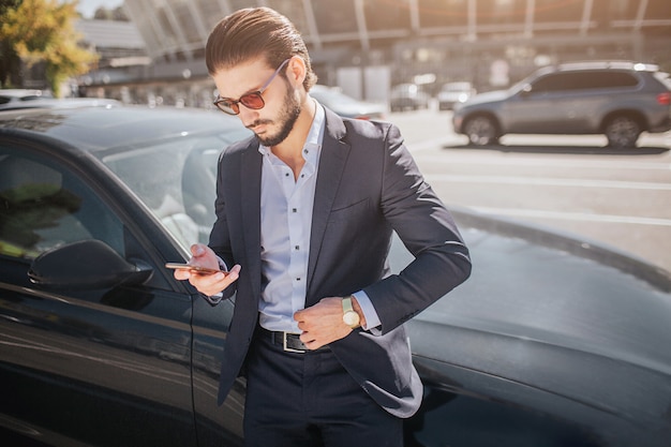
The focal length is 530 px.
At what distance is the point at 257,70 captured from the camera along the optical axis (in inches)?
48.9

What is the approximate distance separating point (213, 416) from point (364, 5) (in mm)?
49920

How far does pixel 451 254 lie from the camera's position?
3.88 feet

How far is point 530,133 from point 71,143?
1214 cm

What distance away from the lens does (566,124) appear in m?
12.1

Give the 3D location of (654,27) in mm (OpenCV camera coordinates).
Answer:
(27823, -17115, 46406)

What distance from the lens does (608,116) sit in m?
11.6

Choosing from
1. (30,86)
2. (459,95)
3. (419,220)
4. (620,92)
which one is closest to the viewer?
(419,220)

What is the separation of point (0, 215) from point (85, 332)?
0.88m

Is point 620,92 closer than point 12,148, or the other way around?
point 12,148

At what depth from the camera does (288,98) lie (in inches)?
50.0

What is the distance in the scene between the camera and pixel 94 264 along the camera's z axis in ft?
5.48

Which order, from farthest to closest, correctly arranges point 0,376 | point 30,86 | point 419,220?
1. point 30,86
2. point 0,376
3. point 419,220

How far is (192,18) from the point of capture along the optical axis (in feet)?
176

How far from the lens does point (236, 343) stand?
139 centimetres

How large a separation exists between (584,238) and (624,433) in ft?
5.52

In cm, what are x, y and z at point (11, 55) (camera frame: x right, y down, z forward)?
(-597, -310, 980)

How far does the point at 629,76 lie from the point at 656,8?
139 ft

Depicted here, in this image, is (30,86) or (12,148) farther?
(30,86)

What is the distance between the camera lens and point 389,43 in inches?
2047

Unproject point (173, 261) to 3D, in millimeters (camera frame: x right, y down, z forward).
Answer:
(-546, 126, 1789)

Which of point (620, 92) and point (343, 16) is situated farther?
point (343, 16)

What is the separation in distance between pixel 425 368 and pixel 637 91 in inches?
477
